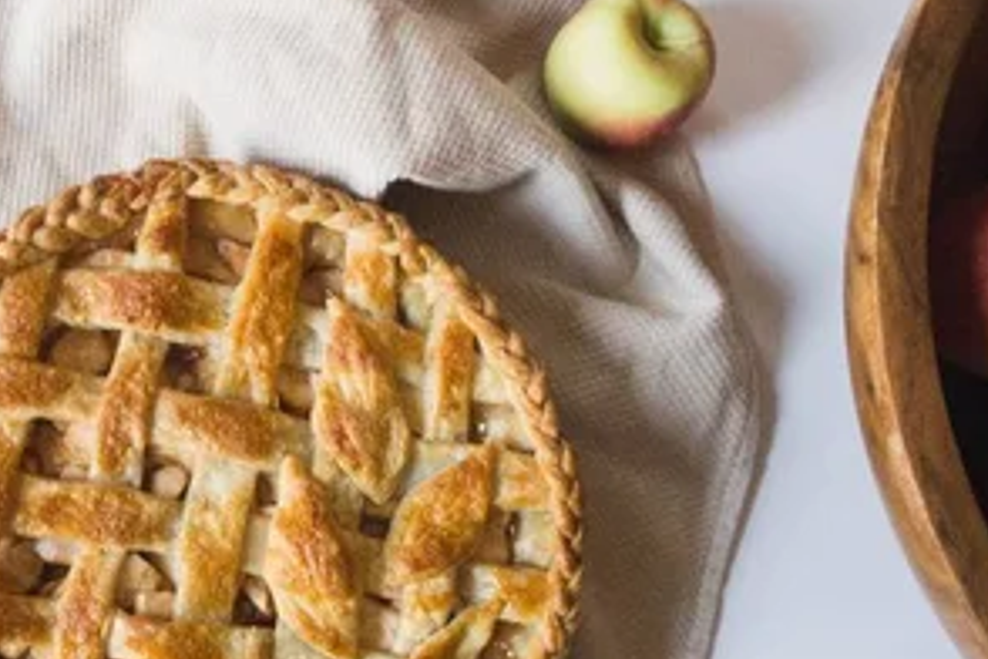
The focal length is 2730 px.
[request] Estimate the green apple located at (630, 68)'s real width, not how big it looks in the image. A rough figure will do.
[reply] 6 centimeters
[request] How far does the green apple located at (630, 68) sit from the golden baked crust located at (196, 546)? A rough figure will do.
[reply] 24 centimeters
